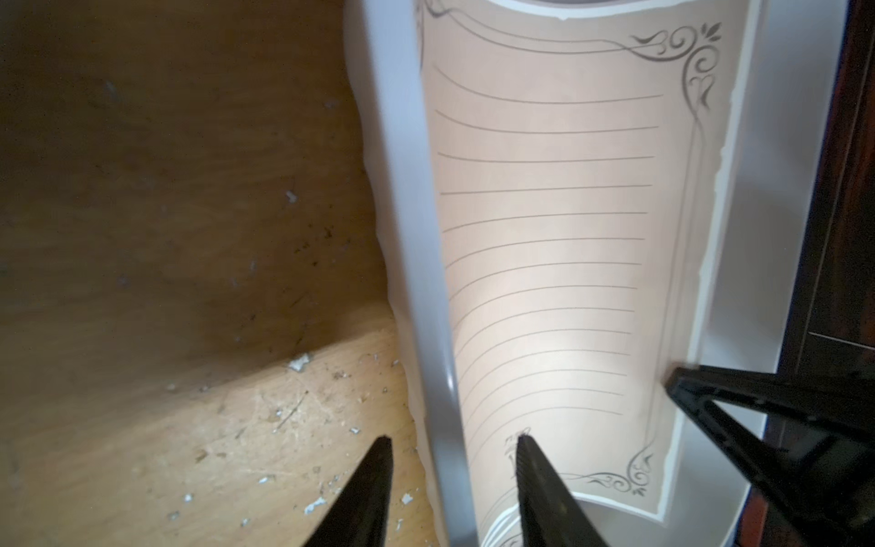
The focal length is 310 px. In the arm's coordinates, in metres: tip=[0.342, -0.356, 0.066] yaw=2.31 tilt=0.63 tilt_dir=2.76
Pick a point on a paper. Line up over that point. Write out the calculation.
Paper: pixel (579, 112)
Going straight down, the gripper lands at: (389, 380)
Error right in the image: about 0.084 m
Error up in the image: about 0.107 m
Image right, in the arm's axes = (cos(yaw), sin(yaw)) = (cos(2.31), sin(2.31)) = (-0.674, 0.739)
Image up, in the arm's axes = (-sin(yaw), cos(yaw)) = (-0.739, -0.674)
Move = error right * image right + error up * image up = 0.084 * (-0.674, 0.739) + 0.107 * (-0.739, -0.674) = (-0.136, -0.010) m
Target = tip + move = (0.342, -0.356) + (-0.136, -0.010) = (0.206, -0.366) m
Distance to move = sqrt((-0.136)^2 + (-0.010)^2) = 0.136 m
Lined up to begin with (within 0.02 m)? 0.136 >= 0.02, so no
